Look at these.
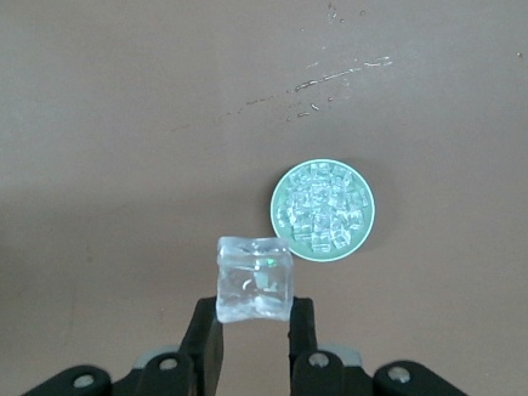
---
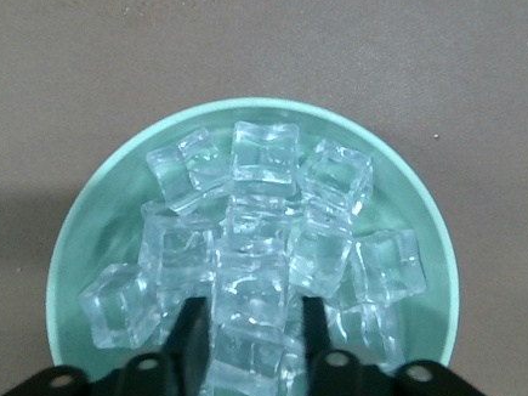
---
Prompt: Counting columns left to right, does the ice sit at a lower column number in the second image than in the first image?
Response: yes

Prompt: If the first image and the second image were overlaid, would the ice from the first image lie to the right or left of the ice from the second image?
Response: right

